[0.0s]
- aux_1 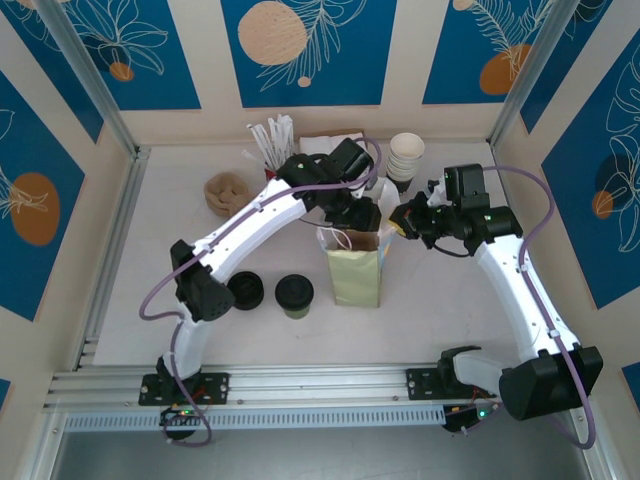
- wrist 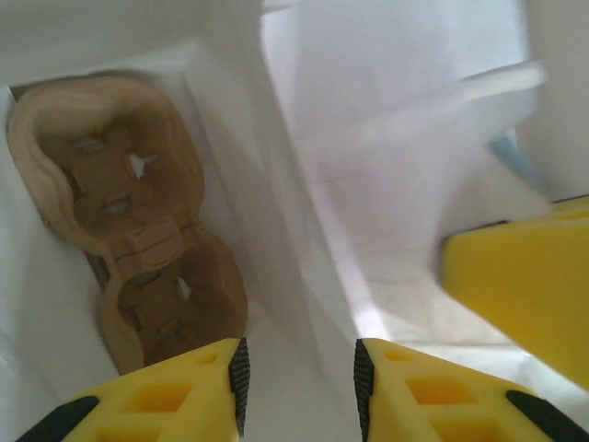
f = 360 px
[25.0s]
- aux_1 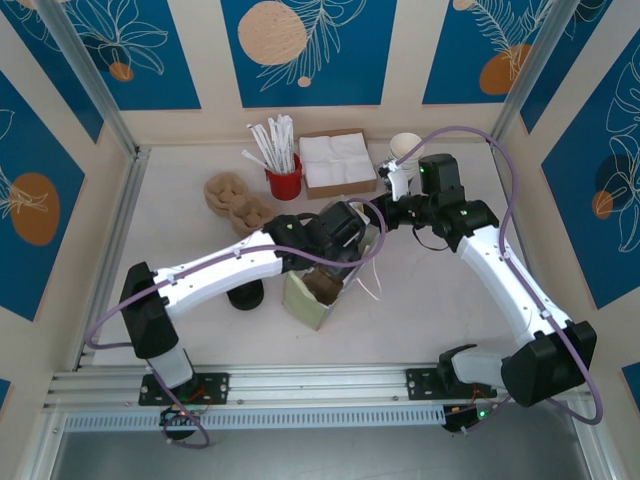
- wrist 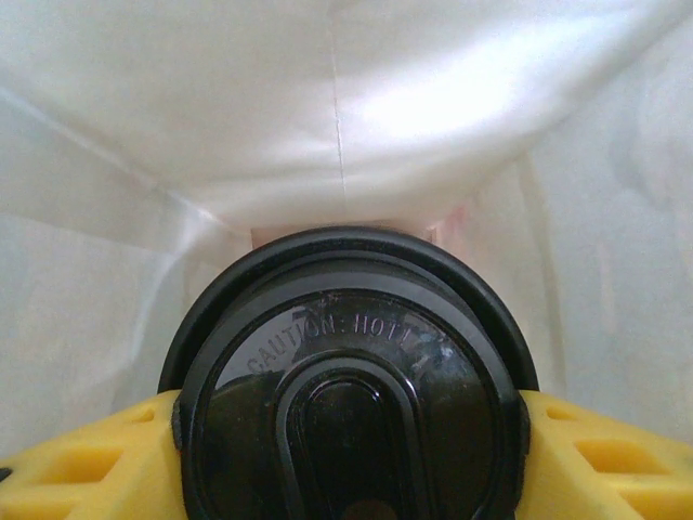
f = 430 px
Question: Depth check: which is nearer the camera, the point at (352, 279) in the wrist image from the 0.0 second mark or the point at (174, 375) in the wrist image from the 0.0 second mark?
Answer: point at (174, 375) in the wrist image from the 0.0 second mark

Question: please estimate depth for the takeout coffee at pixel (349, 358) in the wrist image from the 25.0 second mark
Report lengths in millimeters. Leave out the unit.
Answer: 83

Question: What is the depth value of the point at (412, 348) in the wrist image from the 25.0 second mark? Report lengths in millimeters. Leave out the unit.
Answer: 85

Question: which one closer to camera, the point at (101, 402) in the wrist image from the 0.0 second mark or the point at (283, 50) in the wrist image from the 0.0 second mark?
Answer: point at (101, 402) in the wrist image from the 0.0 second mark

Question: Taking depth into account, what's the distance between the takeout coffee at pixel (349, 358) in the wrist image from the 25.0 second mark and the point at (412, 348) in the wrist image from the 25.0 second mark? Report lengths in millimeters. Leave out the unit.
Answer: 13

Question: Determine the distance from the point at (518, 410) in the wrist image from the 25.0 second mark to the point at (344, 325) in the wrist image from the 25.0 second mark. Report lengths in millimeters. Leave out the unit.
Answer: 38

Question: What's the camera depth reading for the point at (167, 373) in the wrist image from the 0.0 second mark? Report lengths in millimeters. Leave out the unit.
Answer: 73

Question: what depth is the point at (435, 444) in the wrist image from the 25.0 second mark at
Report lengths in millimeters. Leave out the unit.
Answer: 83

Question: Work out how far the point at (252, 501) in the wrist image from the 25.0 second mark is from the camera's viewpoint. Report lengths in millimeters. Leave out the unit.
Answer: 81

